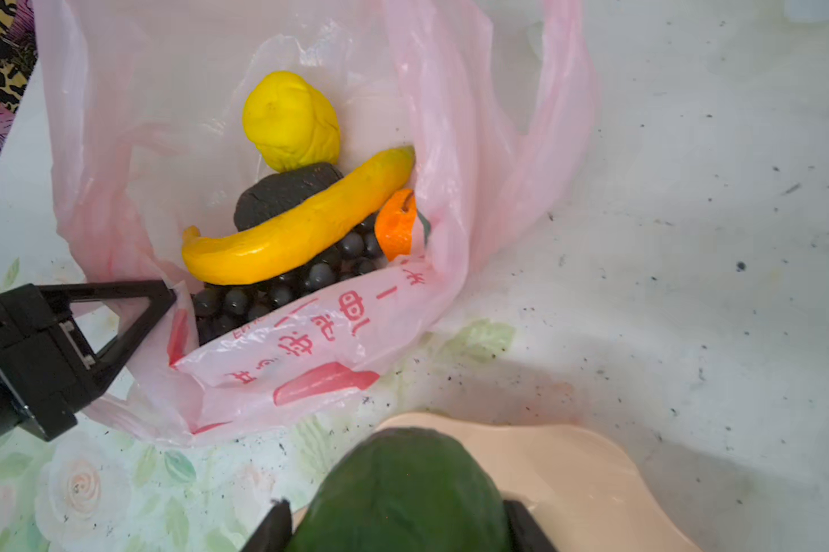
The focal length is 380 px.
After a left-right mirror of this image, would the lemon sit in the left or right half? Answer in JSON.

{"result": "right"}

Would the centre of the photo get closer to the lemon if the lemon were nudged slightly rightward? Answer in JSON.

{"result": "yes"}

